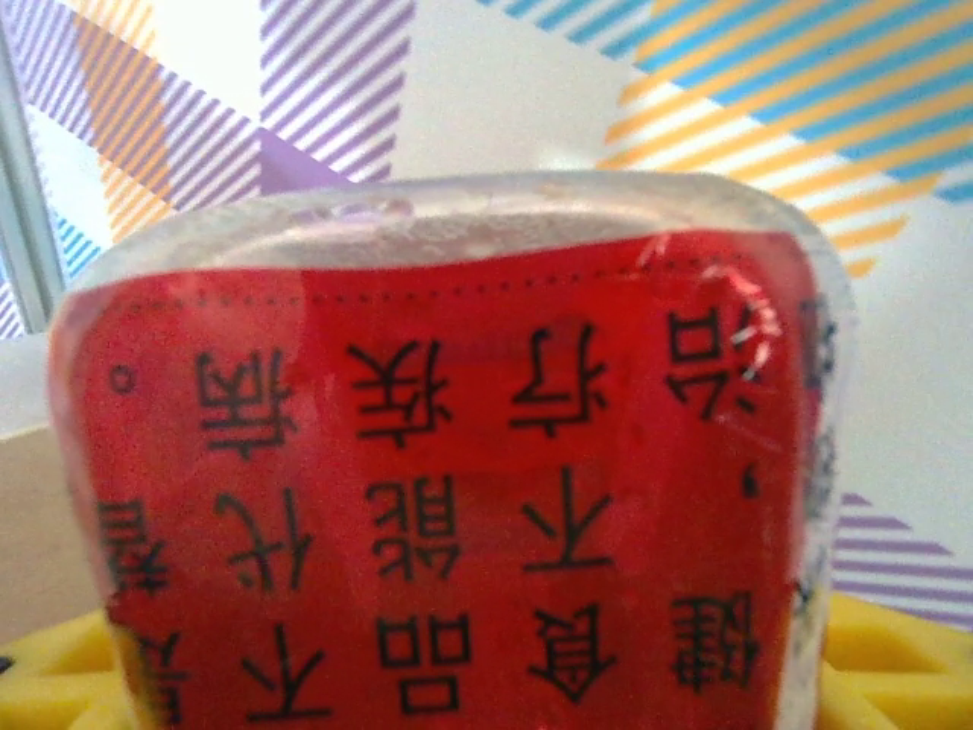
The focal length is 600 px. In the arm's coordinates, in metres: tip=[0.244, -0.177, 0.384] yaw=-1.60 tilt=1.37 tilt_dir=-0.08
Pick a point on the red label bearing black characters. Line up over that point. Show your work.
Red label bearing black characters: at (441, 487)
Spot straight below the gripper: (488, 592)
Error right in the picture ≈ -0.015 m
Error up in the picture ≈ -0.015 m (as if seen from straight overhead; perspective puts the point's pixel above the landing spot)
Picture right, in the arm's axes = (cos(yaw), sin(yaw)) = (cos(-1.60), sin(-1.60)) = (-0.029, -1.000)
Picture up, in the arm's axes = (-sin(yaw), cos(yaw)) = (1.000, -0.029)
Move = error right * picture right + error up * picture up = -0.015 * (-0.029, -1.000) + (-0.015) * (1.000, -0.029) = (-0.015, 0.015) m
New position = tip + move = (0.244, -0.177) + (-0.015, 0.015) = (0.229, -0.162) m
Length of the move = sqrt((-0.015)^2 + 0.015^2) = 0.021 m
Lined up before moving (within 0.02 m)? 0.021 >= 0.02, so no
